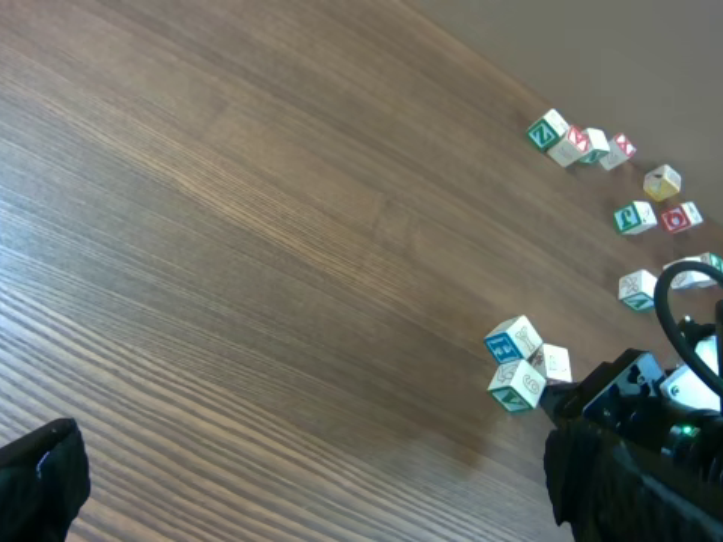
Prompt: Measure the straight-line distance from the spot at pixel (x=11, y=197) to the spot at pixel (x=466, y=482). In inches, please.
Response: 14.8 inches

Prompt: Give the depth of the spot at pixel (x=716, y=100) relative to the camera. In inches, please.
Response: 23.4 inches

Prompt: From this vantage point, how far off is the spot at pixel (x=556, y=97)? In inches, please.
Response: 25.1 inches

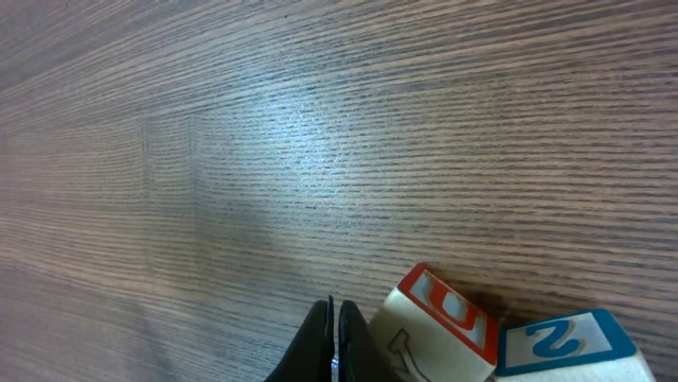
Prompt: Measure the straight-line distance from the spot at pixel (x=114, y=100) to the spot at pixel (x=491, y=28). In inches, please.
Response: 7.6 inches

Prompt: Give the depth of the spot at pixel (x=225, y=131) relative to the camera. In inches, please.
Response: 6.1 inches

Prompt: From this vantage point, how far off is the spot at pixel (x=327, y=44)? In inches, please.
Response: 5.1 inches

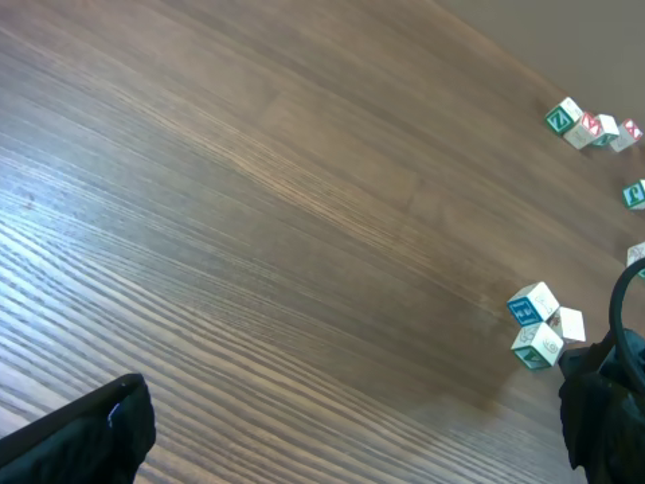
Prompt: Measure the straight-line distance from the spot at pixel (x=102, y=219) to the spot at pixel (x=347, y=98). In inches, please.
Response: 10.0 inches

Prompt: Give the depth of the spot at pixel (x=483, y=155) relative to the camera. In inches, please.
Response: 18.9 inches

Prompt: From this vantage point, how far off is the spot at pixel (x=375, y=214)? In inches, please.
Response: 15.8 inches

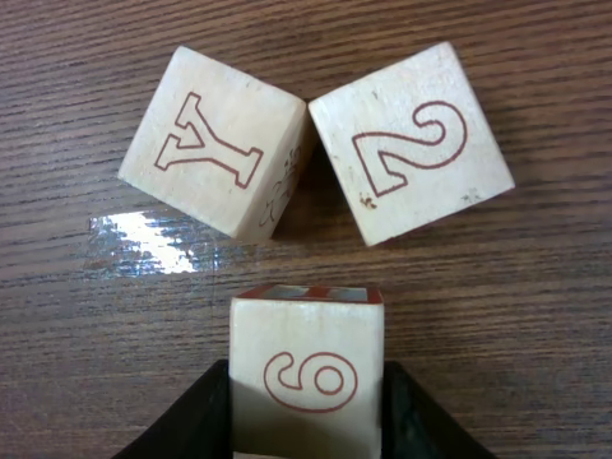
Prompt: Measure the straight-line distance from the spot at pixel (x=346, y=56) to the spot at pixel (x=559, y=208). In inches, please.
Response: 2.6 inches

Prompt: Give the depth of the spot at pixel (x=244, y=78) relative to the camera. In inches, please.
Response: 3.2 inches

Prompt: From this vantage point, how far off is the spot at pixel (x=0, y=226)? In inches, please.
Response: 4.8 inches

